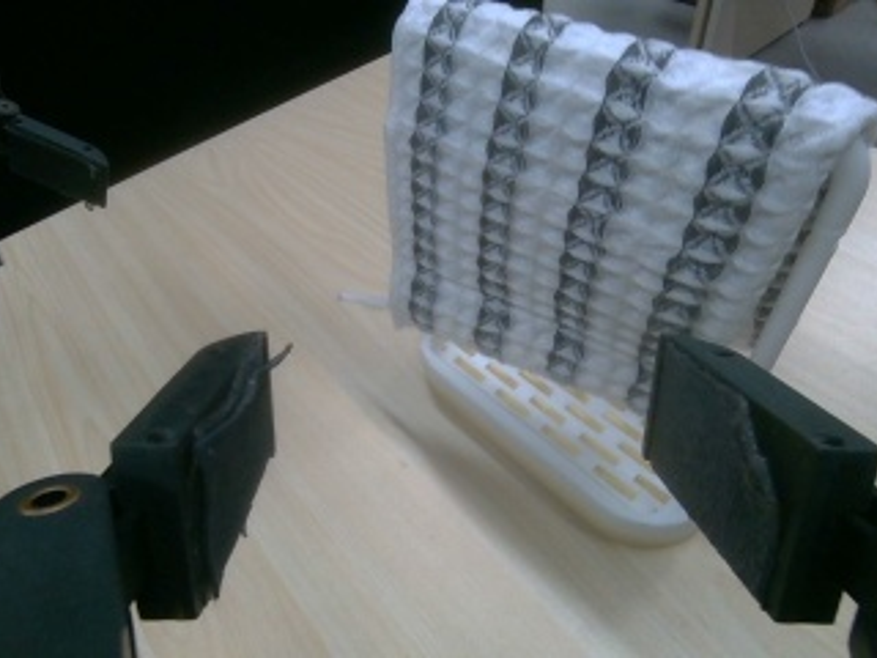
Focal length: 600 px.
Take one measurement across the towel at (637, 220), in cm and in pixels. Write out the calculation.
True size ~ 14.1 cm
Opposite edges: (386, 163), (792, 256)
Size in the image = sqrt((792 - 386)**2 + (256 - 163)**2) = 417 px
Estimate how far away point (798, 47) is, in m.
1.759
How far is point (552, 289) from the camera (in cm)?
21.5
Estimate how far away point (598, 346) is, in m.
0.227
